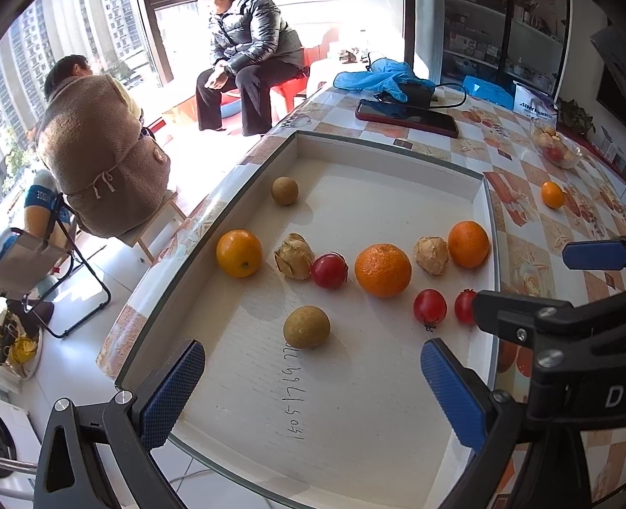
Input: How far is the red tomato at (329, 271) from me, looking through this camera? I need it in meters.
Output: Roughly 0.168 m
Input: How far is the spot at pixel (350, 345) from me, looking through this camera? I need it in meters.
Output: Roughly 0.156 m
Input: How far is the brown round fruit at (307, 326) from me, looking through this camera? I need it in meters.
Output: Roughly 0.143 m
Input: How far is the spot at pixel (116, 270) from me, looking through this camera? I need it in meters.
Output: Roughly 0.901 m
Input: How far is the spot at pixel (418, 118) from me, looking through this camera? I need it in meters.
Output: Roughly 0.335 m
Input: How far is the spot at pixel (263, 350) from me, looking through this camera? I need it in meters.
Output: Roughly 0.157 m
